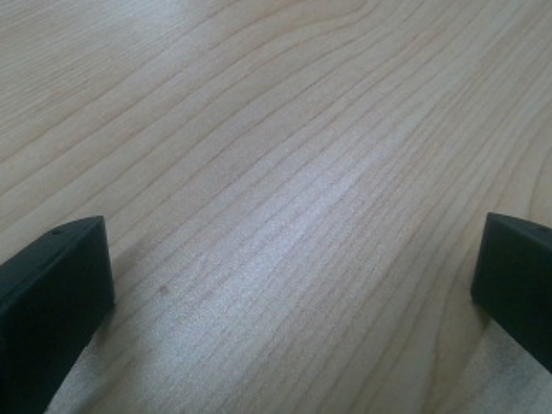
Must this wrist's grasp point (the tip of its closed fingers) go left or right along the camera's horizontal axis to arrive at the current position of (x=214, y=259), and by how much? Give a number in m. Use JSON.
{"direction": "left", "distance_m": 0.019}

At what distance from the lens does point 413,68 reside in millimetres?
134

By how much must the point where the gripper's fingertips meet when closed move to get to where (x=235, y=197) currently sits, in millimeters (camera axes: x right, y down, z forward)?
(-15, -9, -5)

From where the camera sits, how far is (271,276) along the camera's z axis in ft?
0.32

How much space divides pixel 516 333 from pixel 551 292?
0.01 m

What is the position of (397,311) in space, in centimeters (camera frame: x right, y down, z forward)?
(3.0, 2.6, 9.6)

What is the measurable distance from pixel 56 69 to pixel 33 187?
4.8 centimetres

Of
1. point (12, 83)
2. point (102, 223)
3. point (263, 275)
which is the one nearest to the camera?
point (102, 223)

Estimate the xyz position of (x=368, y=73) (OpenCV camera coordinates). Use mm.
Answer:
(32, -47, 132)

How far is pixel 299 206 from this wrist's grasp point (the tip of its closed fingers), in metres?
0.009

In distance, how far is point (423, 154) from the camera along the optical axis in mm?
118

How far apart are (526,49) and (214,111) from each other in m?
0.12

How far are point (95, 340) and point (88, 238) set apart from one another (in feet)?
0.10

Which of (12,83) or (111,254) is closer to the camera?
(111,254)

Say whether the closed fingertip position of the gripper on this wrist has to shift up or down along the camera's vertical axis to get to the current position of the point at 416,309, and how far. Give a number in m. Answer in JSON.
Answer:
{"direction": "down", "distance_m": 0.019}

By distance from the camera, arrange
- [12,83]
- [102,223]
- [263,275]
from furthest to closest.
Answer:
1. [12,83]
2. [263,275]
3. [102,223]

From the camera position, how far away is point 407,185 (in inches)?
4.43

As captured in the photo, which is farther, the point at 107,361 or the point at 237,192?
the point at 237,192

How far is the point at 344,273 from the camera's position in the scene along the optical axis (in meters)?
0.10

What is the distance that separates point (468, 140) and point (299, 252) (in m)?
0.07

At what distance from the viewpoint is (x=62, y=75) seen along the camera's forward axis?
0.12 metres

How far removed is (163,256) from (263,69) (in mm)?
74

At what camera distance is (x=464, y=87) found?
131 mm

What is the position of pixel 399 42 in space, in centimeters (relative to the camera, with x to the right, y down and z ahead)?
(4.5, -6.1, 14.0)

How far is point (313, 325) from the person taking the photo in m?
0.09

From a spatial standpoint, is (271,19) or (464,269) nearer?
(464,269)

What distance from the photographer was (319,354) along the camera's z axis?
0.09 m
